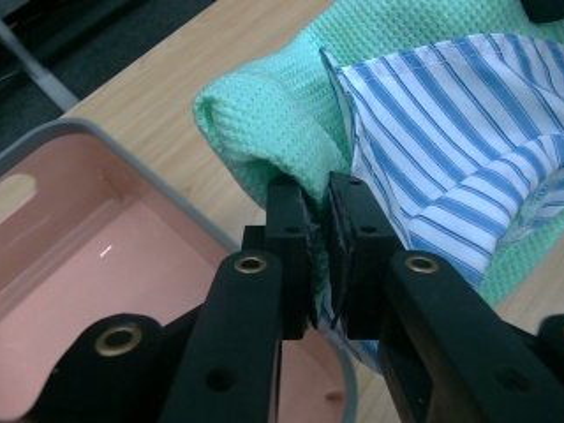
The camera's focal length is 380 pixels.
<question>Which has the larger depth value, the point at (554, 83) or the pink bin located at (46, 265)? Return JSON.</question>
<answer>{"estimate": "pink bin located at (46, 265)"}</answer>
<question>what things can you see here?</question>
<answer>a green textured cloth, a blue and white striped cloth, a pink bin with a grey rim, a wooden surface and a black gripper.</answer>
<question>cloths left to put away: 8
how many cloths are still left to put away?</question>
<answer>8 cloths</answer>
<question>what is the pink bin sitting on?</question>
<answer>a light wooden surface</answer>
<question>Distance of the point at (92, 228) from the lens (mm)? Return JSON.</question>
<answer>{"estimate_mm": 319}</answer>
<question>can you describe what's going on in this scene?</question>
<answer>a black gripper is closed around some fabric above a light wooden surface. the fabric is partly green and textured and partly striped in blue and white, and an open pink container is off to the left.</answer>
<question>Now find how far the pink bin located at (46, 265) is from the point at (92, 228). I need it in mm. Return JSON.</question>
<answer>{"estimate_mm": 44}</answer>
